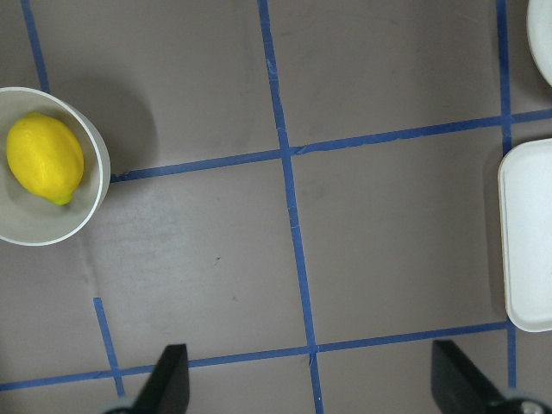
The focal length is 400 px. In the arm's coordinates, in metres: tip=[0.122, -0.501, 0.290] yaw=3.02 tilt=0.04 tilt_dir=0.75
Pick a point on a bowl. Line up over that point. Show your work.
Bowl: pixel (33, 222)
Going straight down, the gripper lands at: (295, 220)
Error right in the image ≈ -0.276 m
Error up in the image ≈ 0.012 m
Image right, in the arm's axes = (cos(yaw), sin(yaw)) = (cos(3.02), sin(3.02)) = (-0.993, 0.121)
Image up, in the arm's axes = (-sin(yaw), cos(yaw)) = (-0.121, -0.993)
Move = error right * image right + error up * image up = -0.276 * (-0.993, 0.121) + 0.012 * (-0.121, -0.993) = (0.273, -0.045) m
Target = tip + move = (0.122, -0.501) + (0.273, -0.045) = (0.395, -0.546) m
Length of the move = sqrt(0.273^2 + (-0.045)^2) = 0.277 m
Lined up before moving (within 0.02 m)? 0.277 >= 0.02, so no
